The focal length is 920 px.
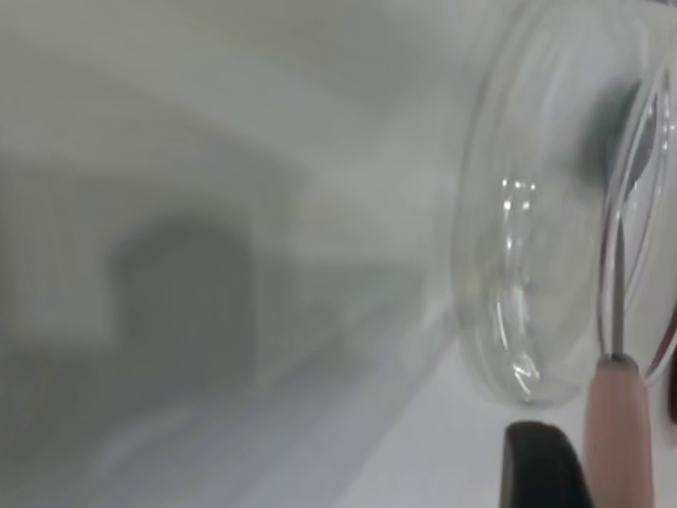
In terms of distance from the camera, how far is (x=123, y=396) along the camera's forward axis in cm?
11.7

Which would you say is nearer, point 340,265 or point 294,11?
point 294,11

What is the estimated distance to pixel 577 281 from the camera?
22.1 centimetres

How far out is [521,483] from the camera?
4.12 inches

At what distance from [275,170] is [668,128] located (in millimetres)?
159

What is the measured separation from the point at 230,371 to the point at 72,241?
1.41 inches

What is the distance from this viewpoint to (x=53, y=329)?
0.11 m

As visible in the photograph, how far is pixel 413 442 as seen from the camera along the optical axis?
18.2 centimetres

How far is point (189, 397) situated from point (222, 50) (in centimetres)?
4.7

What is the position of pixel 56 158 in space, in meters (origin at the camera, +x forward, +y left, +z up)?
(0.101, 0.030, 0.010)

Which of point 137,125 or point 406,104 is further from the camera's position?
point 406,104

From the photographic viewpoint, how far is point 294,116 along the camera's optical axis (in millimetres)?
131

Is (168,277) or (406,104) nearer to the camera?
(168,277)

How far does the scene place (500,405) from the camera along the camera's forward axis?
20.4cm

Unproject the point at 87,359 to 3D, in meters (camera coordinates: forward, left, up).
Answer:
(0.110, 0.030, -0.013)

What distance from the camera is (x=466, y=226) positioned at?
17.2 centimetres

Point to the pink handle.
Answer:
(622,495)
